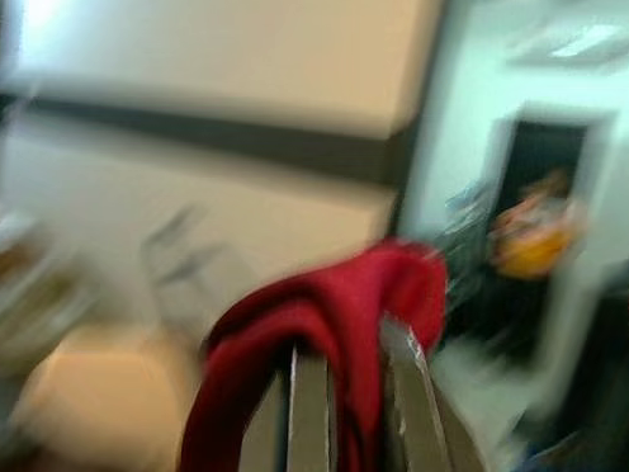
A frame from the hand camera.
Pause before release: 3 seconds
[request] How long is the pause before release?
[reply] 3 seconds
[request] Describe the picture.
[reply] A blurry indoor view shows a gripper with red fabric draped over it, with pale walls crossed by a dark band and a dark doorway at the right.
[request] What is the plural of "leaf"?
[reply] Leaves
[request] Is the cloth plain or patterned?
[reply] Plain
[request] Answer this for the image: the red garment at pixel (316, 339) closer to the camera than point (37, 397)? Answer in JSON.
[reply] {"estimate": true}
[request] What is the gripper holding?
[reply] A red cloth
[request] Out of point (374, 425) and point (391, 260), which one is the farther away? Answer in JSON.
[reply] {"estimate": "point (391, 260)"}
